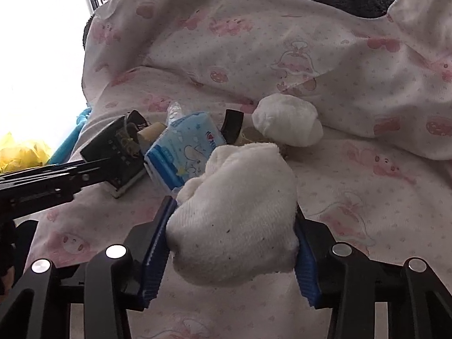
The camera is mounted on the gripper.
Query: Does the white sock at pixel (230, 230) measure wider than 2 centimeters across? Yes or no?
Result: Yes.
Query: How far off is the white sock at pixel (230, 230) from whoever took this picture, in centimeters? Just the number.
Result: 9.2
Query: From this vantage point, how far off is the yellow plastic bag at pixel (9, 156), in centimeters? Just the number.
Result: 81.9
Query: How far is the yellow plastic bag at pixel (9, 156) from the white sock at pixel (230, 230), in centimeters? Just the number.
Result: 116.0
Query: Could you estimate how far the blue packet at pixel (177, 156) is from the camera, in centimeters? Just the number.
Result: 20.1
